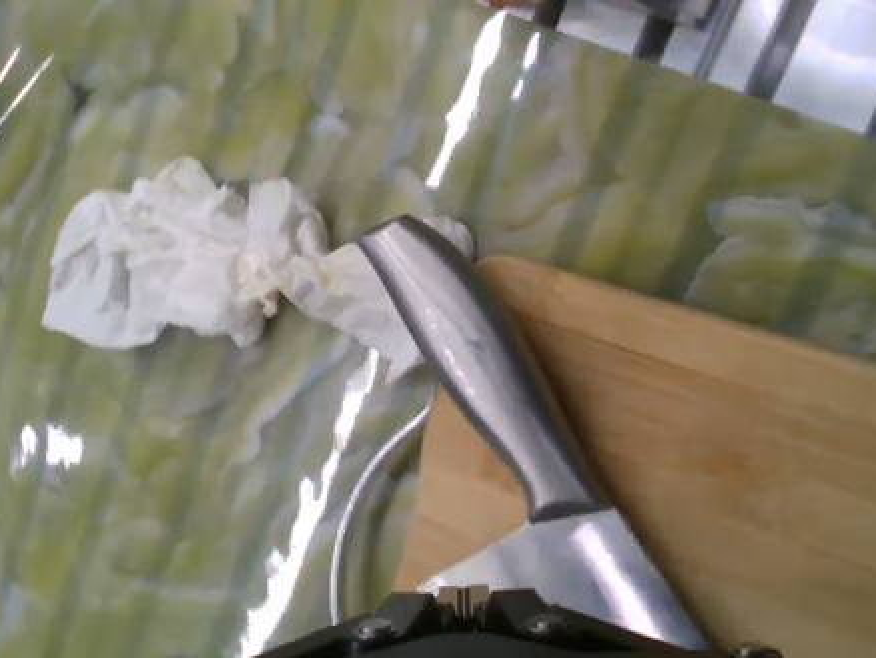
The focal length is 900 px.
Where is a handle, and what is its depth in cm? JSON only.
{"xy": [468, 340], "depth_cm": 28.2}
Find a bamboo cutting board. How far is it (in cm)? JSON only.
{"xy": [868, 510], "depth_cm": 25.8}
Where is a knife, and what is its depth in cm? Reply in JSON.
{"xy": [572, 554], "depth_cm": 27.3}
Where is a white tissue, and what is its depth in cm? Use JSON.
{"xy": [179, 257], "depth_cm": 35.9}
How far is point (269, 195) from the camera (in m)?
0.351
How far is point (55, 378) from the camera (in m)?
0.401
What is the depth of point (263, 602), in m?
0.359
